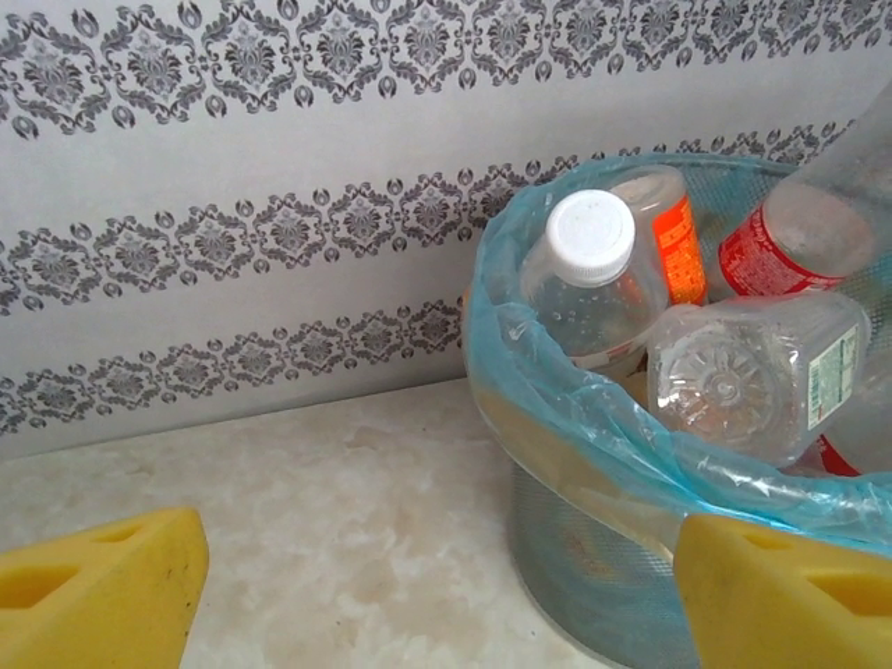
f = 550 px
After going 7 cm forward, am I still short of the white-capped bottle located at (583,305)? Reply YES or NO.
YES
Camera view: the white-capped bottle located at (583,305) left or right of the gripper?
right
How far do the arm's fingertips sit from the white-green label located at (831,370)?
21.1 cm
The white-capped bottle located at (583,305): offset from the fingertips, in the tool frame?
right by 6.3 cm, then down by 2.2 cm, then forward by 15.7 cm
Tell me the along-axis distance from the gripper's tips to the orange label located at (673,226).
25.0 cm
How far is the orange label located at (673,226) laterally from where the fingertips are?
right by 13.7 cm
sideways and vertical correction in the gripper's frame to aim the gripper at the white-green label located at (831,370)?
right by 16.3 cm, then down by 3.9 cm
